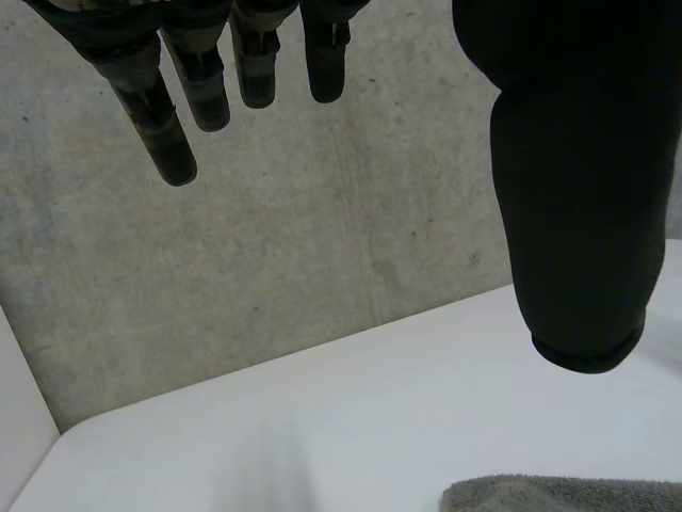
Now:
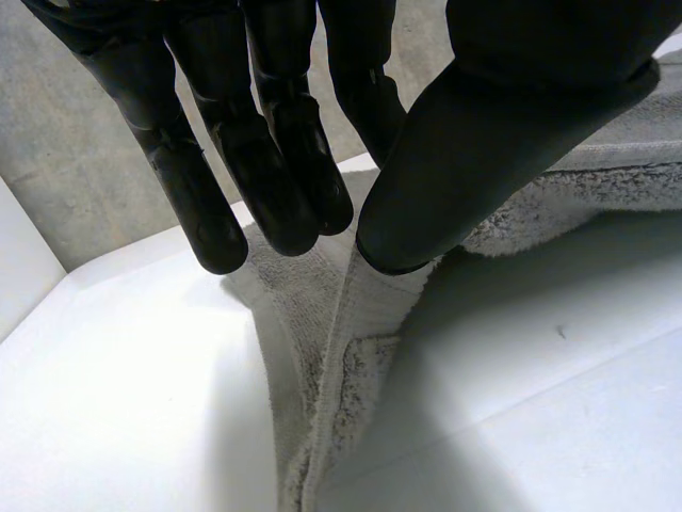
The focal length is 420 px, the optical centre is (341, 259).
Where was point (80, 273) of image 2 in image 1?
[72, 439]
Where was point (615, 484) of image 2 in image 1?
out of view
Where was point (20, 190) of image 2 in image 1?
[34, 358]
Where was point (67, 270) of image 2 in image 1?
[61, 431]
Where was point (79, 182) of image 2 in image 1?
[86, 354]
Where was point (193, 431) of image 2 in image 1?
out of view
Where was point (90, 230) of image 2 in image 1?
[87, 394]
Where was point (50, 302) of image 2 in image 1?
[42, 480]
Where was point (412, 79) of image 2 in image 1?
[382, 282]
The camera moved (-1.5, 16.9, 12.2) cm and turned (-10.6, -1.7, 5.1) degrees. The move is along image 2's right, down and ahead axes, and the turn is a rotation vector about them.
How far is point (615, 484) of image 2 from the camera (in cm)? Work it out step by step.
Same point in image 1: out of view, so can't triangulate
Estimated depth ~ 12.0 cm
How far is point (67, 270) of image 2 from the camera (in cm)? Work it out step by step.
Same point in image 1: (61, 431)
Lens distortion: small
With the camera's turn undone = (61, 431) rotated by (10.6, 1.7, -5.1) degrees = (106, 365)
Disparity in y = 365 - 270 = 95 px
Pixels from centre = 365 - 259 = 106 px
Depth = (focal length * move down - pixels from centre * move ahead) / disparity = (420 * 16.9 - 106 * 12.2) / 95 = (7098 - 1293.2) / 95 = 5804.8 / 95 = 61.1 cm
